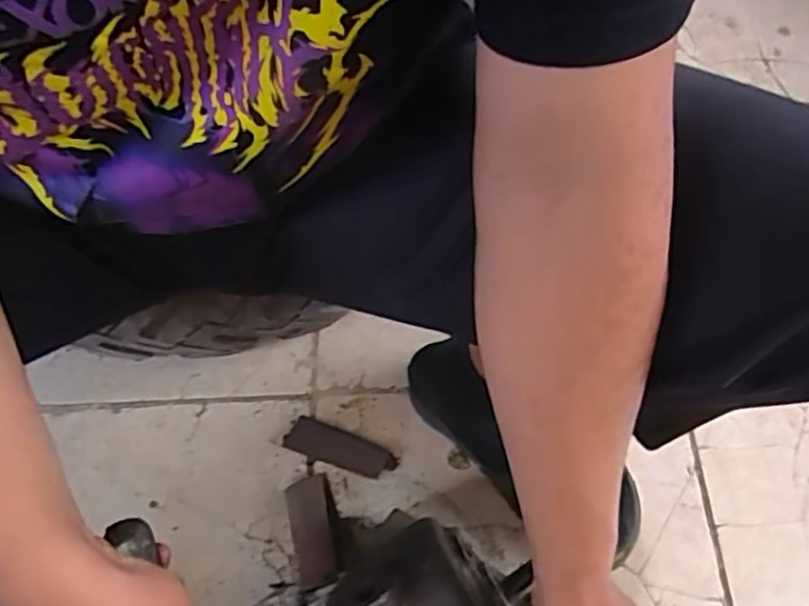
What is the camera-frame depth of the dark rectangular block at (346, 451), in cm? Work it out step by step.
Edge pixels: (288, 430), (392, 470)
True size across the line of sight ≈ 11.6 cm
Size in pixels = √((392 - 288)² + (470 - 430)²) = 111 px
Focal length ≈ 680 px
Distance = focal length · true size / size in pixels = 680 · 11.6 / 111 = 71.1 cm
